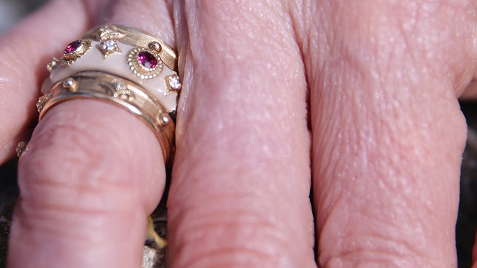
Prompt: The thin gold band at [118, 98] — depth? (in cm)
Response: 16.8 cm.

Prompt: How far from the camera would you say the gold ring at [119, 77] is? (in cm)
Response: 17.1 cm.

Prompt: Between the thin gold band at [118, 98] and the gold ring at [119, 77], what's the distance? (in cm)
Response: 0.5 cm.

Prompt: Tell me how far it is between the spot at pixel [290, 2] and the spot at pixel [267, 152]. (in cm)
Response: 2.7 cm.

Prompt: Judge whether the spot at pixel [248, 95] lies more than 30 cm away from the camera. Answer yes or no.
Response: No.

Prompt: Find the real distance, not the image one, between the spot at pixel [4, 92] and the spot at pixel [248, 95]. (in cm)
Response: 4.0 cm.

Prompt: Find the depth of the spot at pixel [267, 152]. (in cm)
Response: 16.4 cm.

